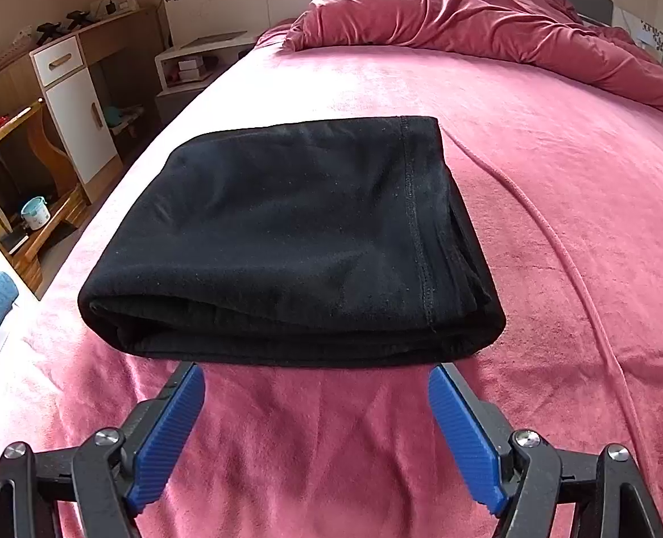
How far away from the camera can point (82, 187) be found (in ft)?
3.712

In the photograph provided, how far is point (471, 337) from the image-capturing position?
0.682 feet

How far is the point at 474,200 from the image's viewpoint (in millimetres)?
342

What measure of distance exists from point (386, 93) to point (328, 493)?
1.998 feet

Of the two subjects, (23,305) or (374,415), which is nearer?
(374,415)

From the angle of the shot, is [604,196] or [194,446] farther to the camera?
[604,196]

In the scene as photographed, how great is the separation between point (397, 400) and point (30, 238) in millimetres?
1292

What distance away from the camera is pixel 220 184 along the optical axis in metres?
0.276

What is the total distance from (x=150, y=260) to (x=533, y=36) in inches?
45.66

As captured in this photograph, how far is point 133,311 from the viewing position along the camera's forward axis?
194mm

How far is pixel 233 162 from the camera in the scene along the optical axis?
0.941 feet

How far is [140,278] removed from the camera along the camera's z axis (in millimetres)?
190

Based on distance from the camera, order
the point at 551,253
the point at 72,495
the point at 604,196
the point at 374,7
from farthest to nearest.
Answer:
1. the point at 374,7
2. the point at 604,196
3. the point at 551,253
4. the point at 72,495

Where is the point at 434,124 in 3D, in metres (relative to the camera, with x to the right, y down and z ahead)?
(0.091, -0.126, 0.281)

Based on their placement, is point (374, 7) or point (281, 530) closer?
point (281, 530)

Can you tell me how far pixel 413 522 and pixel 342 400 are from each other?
0.096 metres

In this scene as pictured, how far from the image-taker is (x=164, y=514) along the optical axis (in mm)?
164

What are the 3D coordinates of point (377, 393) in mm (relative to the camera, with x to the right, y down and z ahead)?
(31, 83, 223)

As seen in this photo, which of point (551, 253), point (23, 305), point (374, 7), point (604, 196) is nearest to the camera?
point (551, 253)

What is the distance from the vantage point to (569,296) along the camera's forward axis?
25.0 centimetres

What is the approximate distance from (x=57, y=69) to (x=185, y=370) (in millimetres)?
1491

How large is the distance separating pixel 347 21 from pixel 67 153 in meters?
1.134

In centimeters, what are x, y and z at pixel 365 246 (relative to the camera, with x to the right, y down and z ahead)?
(2.2, -1.5, 22.9)
